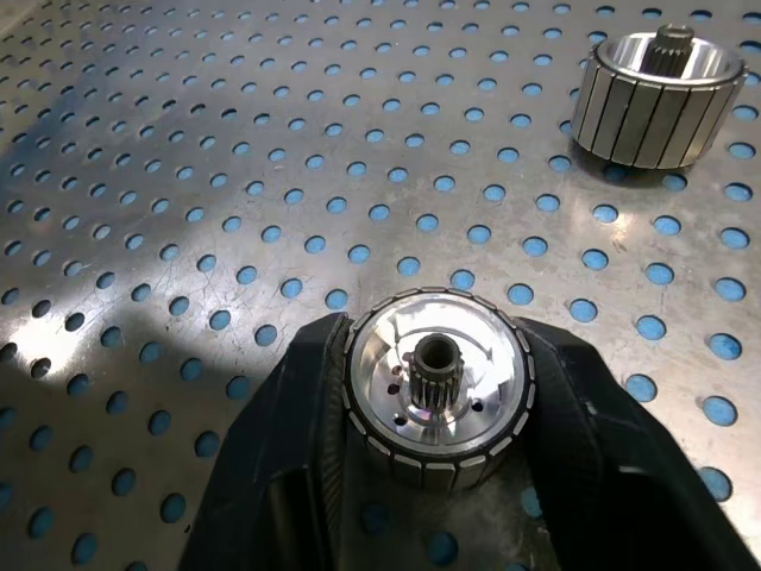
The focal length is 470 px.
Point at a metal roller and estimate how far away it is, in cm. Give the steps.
Location: (433, 393)
Endpoints: (346, 389), (533, 389)
Span in the image = 533 - 346 = 187 px
Physical span ~ 3.4 cm
Distance from the camera = focal length * physical span / span in the image = 470 * 3.4 / 187 = 8.5 cm
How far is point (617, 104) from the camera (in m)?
0.125
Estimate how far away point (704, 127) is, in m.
0.122
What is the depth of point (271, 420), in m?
0.067
